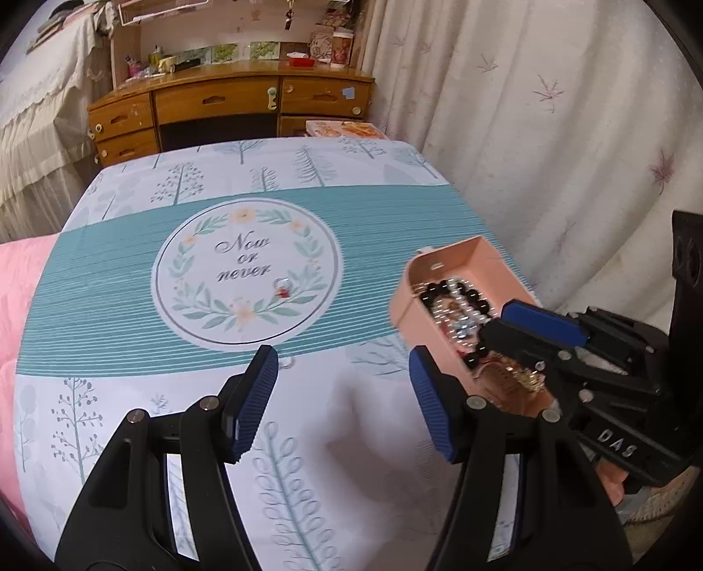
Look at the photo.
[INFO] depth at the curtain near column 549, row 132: 11.8 in
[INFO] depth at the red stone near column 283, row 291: 9.8 in
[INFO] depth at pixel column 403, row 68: 27.7 in
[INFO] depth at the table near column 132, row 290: 8.5 in
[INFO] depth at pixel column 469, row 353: 8.3 in
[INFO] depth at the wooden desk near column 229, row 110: 32.0 in
